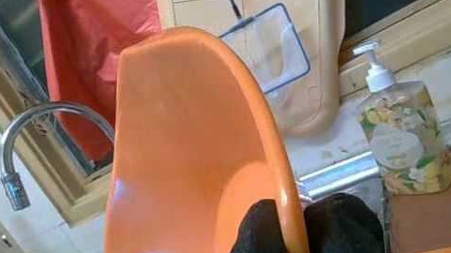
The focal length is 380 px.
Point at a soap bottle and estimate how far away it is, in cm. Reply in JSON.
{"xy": [397, 117], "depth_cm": 41.6}
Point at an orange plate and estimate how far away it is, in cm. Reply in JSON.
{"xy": [201, 155], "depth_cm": 19.9}
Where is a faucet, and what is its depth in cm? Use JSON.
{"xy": [11, 179], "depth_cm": 56.1}
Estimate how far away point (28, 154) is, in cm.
79.7
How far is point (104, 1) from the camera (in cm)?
65.8
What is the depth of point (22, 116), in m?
0.556
